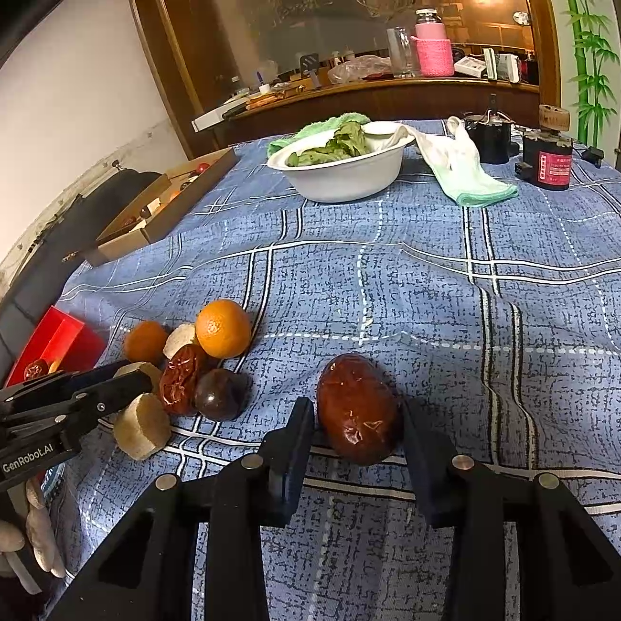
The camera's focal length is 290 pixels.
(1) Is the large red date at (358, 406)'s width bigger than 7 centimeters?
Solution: no
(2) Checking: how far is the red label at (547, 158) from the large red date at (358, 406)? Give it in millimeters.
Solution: 298 millimeters
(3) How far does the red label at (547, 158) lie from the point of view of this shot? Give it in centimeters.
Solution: 20.9 centimeters
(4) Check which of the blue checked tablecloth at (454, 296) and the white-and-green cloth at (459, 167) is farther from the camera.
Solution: the white-and-green cloth
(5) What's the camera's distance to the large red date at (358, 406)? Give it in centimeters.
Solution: 10.4 centimeters
